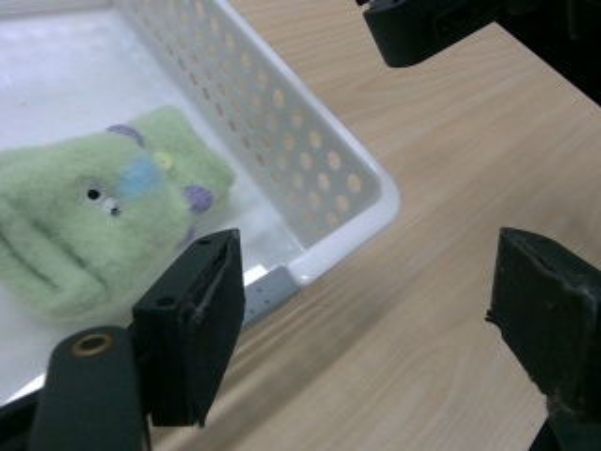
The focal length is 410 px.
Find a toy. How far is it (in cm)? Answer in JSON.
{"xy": [81, 226], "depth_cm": 16.3}
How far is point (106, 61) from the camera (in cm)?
27.6
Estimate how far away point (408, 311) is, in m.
0.243
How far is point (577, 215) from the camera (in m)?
0.341
